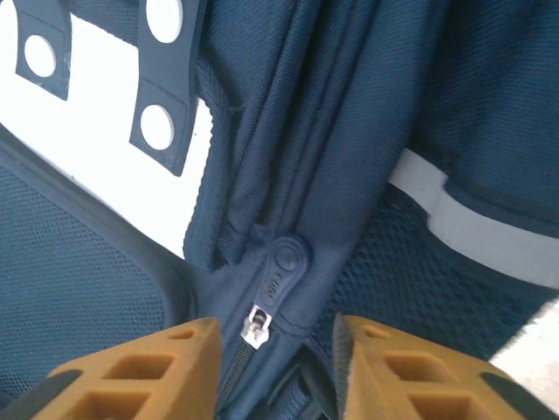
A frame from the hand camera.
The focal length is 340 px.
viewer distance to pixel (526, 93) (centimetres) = 6.2
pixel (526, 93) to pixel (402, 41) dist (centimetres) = 2.5
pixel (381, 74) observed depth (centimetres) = 7.3
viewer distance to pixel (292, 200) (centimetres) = 9.3
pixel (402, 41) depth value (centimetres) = 6.9
